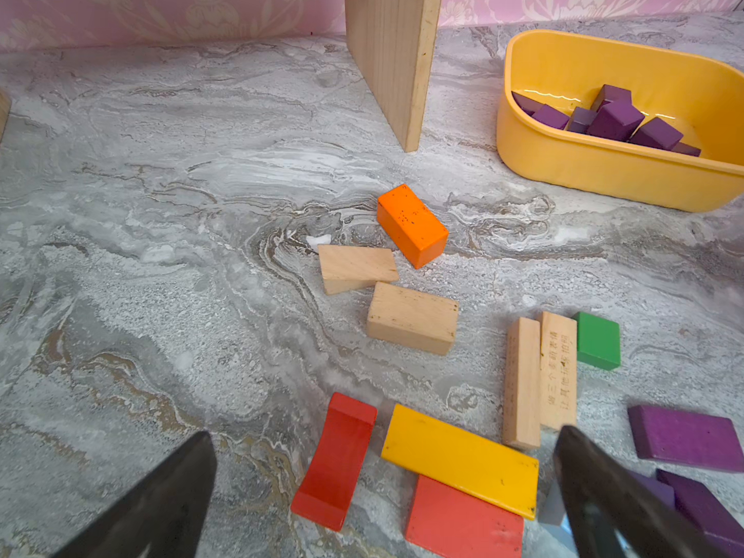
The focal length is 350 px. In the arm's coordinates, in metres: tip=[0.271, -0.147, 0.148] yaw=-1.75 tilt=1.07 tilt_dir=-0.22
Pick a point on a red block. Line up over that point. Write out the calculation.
Red block: pixel (323, 498)
Going straight down, the gripper lands at: (368, 474)
Gap right in the image: about -0.024 m
Gap up in the image: about -0.012 m
Image right, in the arm's axes = (cos(yaw), sin(yaw)) = (cos(-1.75), sin(-1.75)) = (-0.178, -0.984)
Image up, in the arm's axes = (-sin(yaw), cos(yaw)) = (0.984, -0.178)
Move = gap right * image right + gap up * image up = -0.024 * (-0.178, -0.984) + (-0.012) * (0.984, -0.178) = (-0.008, 0.026) m
Target = tip + move = (0.271, -0.147) + (-0.008, 0.026) = (0.263, -0.121) m
Length of the move = sqrt((-0.008)^2 + 0.026^2) = 0.027 m
Lined up to begin with (within 0.02 m)? 0.027 >= 0.02, so no
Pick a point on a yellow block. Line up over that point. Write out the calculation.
Yellow block: pixel (429, 447)
Going straight down, the gripper lands at: (368, 474)
Gap right in the image: about 0.035 m
Gap up in the image: about 0.011 m
Image right, in the arm's axes = (cos(yaw), sin(yaw)) = (cos(-1.75), sin(-1.75)) = (-0.178, -0.984)
Image up, in the arm's axes = (-sin(yaw), cos(yaw)) = (0.984, -0.178)
Move = gap right * image right + gap up * image up = 0.035 * (-0.178, -0.984) + 0.011 * (0.984, -0.178) = (0.005, -0.036) m
Target = tip + move = (0.271, -0.147) + (0.005, -0.036) = (0.276, -0.183) m
Length of the move = sqrt(0.005^2 + (-0.036)^2) = 0.036 m
Lined up to begin with (within 0.02 m)? 0.036 >= 0.02, so no
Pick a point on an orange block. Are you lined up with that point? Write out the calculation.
Orange block: pixel (405, 218)
Going straight down, the gripper lands at: (368, 474)
Gap right in the image: about 0.024 m
Gap up in the image: about 0.162 m
Image right, in the arm's axes = (cos(yaw), sin(yaw)) = (cos(-1.75), sin(-1.75)) = (-0.178, -0.984)
Image up, in the arm's axes = (-sin(yaw), cos(yaw)) = (0.984, -0.178)
Move = gap right * image right + gap up * image up = 0.024 * (-0.178, -0.984) + 0.162 * (0.984, -0.178) = (0.155, -0.052) m
Target = tip + move = (0.271, -0.147) + (0.155, -0.052) = (0.426, -0.199) m
Length of the move = sqrt(0.155^2 + (-0.052)^2) = 0.163 m
Lined up (within 0.02 m)? 0.163 >= 0.02, so no
